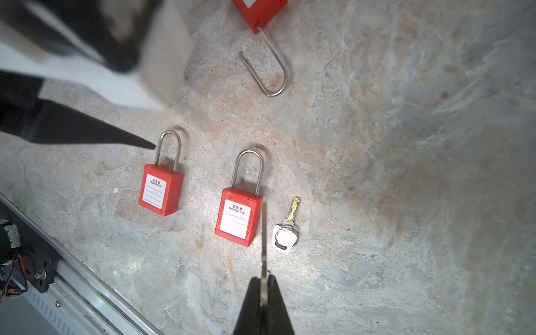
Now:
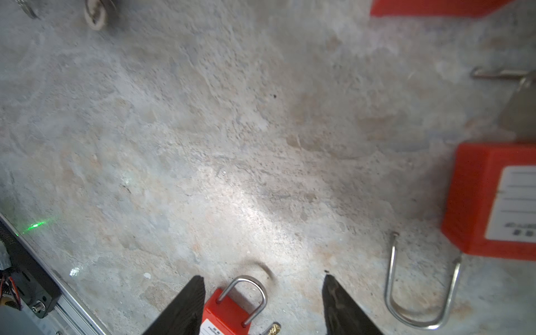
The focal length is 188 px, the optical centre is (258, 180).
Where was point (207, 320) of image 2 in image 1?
[148, 174]
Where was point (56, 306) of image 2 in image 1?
[55, 277]
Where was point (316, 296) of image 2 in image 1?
[211, 127]
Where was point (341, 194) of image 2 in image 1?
[198, 53]
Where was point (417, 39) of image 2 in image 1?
out of view
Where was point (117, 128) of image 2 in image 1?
[84, 88]
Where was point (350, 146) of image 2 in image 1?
[191, 25]
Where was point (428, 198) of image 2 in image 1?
[232, 28]
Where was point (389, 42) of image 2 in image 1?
out of view
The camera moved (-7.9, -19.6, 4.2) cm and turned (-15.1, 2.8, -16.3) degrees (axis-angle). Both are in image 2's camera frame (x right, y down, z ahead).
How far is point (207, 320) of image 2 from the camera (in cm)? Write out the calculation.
Same point in image 1: (148, 174)
Lens distortion: small, but non-square pixels can throw off triangulation
Estimated depth: about 14.7 cm
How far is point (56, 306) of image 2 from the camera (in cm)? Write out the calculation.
Same point in image 1: (55, 277)
Lens distortion: small, but non-square pixels can throw off triangulation
Estimated depth: about 25.8 cm
